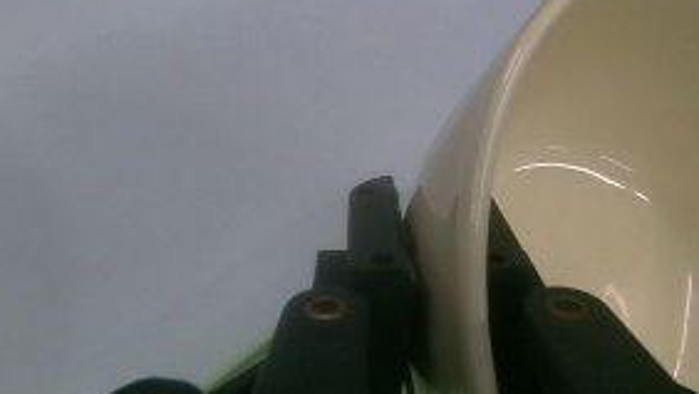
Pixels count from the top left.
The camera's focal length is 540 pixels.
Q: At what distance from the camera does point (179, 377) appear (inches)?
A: 6.4 in
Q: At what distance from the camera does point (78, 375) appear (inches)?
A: 6.0 in
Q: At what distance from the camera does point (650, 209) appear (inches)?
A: 5.1 in
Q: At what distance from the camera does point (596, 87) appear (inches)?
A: 4.5 in
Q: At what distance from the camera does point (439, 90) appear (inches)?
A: 9.8 in
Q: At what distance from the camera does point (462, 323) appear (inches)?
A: 2.6 in
